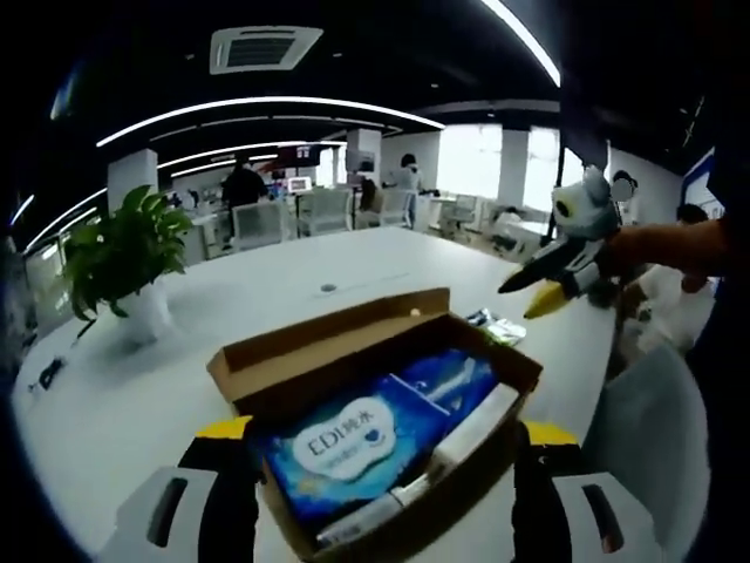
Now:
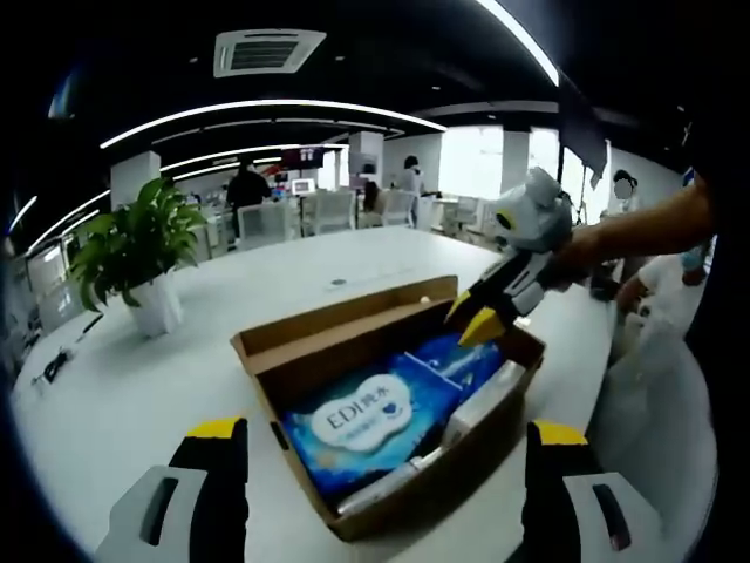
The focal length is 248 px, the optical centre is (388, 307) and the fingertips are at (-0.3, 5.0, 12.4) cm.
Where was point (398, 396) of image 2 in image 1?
[382, 422]
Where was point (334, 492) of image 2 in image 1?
[313, 519]
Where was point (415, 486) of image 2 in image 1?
[394, 520]
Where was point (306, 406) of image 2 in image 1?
[288, 430]
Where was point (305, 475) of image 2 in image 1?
[282, 504]
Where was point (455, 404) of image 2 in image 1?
[441, 431]
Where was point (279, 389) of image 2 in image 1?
[261, 411]
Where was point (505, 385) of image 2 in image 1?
[496, 411]
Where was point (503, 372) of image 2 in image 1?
[494, 397]
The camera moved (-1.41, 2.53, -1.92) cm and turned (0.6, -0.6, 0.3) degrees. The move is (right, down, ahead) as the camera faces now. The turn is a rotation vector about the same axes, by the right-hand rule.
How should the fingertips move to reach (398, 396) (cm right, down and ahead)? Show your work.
In image 1: (382, 422)
Lens distortion: too large to triangulate
Depth by eye ≈ 25.5 cm
Right of the camera ≈ 1.1 cm
Down from the camera ≈ 9.6 cm
Offset = (right, down, depth) − fingertips = (1.1, 9.6, 25.5) − (-0.3, 5.0, 12.4) = (1.4, 4.6, 13.1) cm
Between the fingers? no
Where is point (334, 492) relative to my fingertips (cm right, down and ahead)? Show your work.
In image 1: (313, 519)
Lens distortion: too large to triangulate
Depth by eye ≈ 16.3 cm
Right of the camera ≈ -4.5 cm
Down from the camera ≈ 15.5 cm
Offset = (right, down, depth) − fingertips = (-4.5, 15.5, 16.3) − (-0.3, 5.0, 12.4) = (-4.2, 10.5, 3.9) cm
Between the fingers? no
